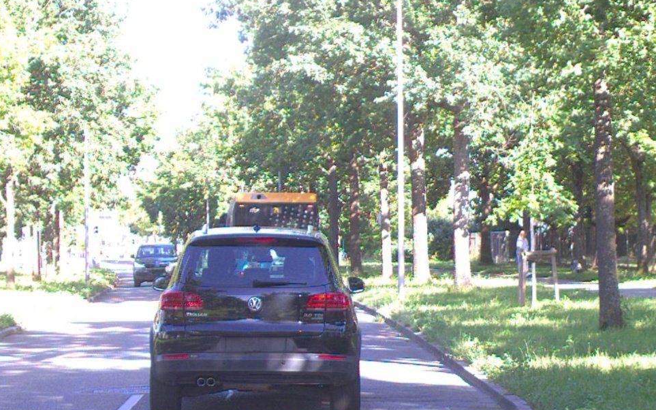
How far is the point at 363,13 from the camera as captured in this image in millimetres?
60693

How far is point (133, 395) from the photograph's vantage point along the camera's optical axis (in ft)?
74.6

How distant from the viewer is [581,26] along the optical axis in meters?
32.9

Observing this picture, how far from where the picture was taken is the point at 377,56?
180ft

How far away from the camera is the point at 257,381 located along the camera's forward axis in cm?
1929

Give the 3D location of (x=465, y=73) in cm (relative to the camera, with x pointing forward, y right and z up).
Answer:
(6028, 355, 338)

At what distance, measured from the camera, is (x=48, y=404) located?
72.1 feet

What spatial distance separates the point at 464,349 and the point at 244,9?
37934 mm

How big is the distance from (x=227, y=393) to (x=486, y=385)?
218 inches

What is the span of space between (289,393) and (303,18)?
35.5m

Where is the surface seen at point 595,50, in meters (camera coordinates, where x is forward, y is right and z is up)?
(33.20, 3.81, 2.18)

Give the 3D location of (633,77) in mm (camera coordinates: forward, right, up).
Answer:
(31561, 4129, 1706)

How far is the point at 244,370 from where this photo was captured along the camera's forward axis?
19.2m

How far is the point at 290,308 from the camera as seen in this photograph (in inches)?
756

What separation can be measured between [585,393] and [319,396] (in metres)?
2.25

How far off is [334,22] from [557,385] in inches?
1341

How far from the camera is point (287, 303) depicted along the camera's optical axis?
19269 millimetres
